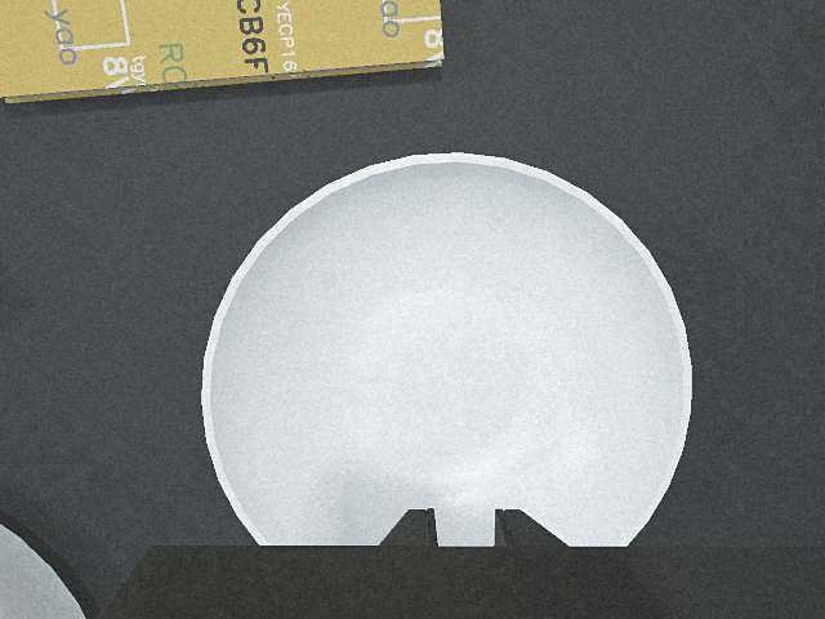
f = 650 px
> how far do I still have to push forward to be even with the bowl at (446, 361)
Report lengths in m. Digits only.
0.157
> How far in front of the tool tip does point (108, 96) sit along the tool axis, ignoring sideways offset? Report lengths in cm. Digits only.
15.8
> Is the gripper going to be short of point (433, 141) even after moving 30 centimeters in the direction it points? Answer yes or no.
no
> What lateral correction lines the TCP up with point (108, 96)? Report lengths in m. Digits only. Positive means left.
0.126
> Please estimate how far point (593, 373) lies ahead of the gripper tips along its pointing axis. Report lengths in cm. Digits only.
14.8
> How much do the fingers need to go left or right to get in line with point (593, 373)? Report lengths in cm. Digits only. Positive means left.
-6.8
